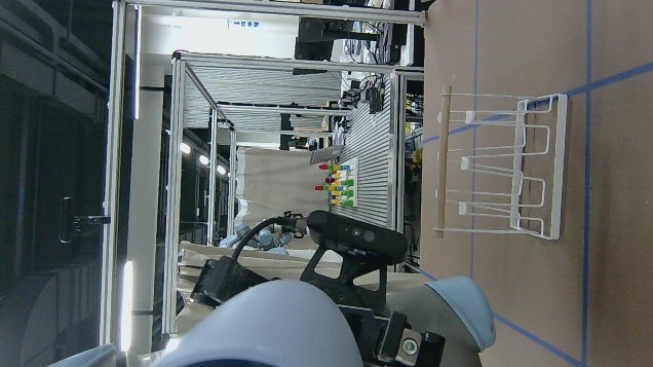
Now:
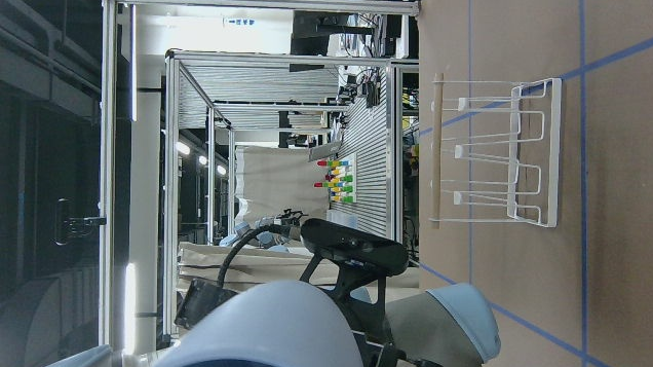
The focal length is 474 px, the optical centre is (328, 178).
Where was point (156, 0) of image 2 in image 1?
[165, 3]
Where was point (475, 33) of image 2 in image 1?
[482, 45]
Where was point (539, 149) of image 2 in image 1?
[543, 163]
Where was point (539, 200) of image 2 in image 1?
[542, 213]
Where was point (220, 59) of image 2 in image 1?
[225, 61]
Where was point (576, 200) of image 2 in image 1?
[579, 214]
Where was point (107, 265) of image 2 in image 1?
[110, 264]
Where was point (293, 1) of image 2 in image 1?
[300, 7]
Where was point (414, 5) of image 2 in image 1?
[420, 15]
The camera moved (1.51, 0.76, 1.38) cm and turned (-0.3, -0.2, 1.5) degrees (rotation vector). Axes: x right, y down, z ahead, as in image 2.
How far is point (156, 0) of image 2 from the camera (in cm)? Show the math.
Match in image 1: (165, 3)
Lens distortion: small
Corrected for the turn = (165, 3) rotated by (0.3, 0.2, -1.5) degrees = (162, 5)
Disparity in x = 162 - 156 = 6 px, too small to triangulate
Depth ≈ 146.7 cm
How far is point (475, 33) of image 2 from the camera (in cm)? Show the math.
Match in image 1: (482, 45)
Lens distortion: small
Corrected for the turn = (482, 45) rotated by (0.3, 0.2, -1.5) degrees = (480, 38)
Disparity in x = 480 - 475 = 5 px, too small to triangulate
Depth ≈ 103.0 cm
